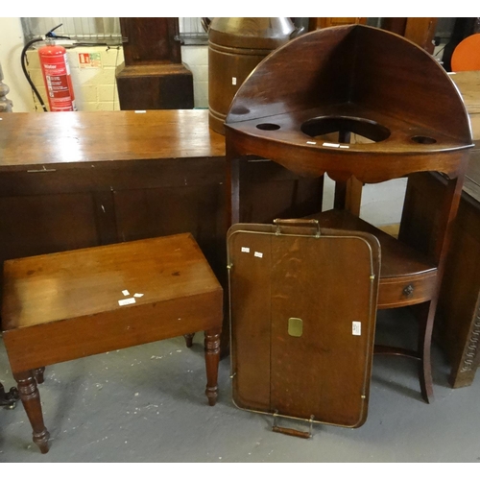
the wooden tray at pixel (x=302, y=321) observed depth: 208.7 centimetres
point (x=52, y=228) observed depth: 231.3 centimetres
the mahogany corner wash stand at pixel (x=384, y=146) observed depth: 192.1 centimetres
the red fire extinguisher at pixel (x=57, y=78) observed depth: 344.9 centimetres
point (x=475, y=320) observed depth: 219.0 centimetres
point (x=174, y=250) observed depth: 220.8 centimetres
